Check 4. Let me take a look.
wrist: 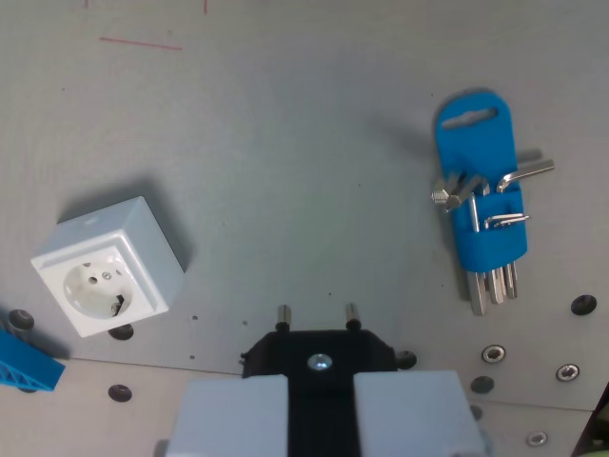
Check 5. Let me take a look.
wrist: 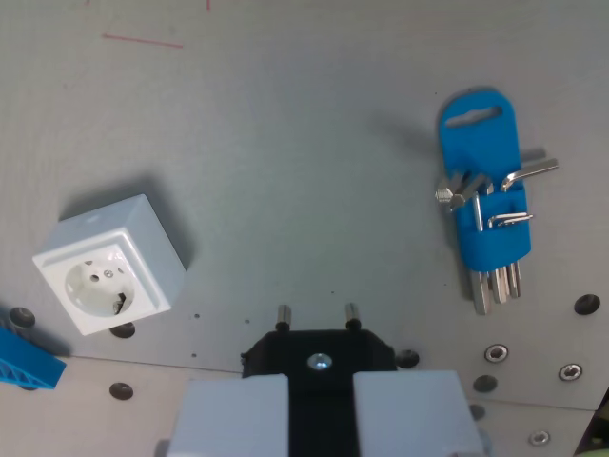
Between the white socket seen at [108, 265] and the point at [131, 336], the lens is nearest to the white socket seen at [108, 265].
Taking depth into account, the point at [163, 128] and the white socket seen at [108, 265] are 0.091m apart.
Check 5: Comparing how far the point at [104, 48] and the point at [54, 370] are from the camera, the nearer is the point at [104, 48].
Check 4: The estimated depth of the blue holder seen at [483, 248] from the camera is 0.364m.
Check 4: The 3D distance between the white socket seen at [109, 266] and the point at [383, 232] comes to 0.176m.
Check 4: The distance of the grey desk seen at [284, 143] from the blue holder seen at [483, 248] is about 0.142m.
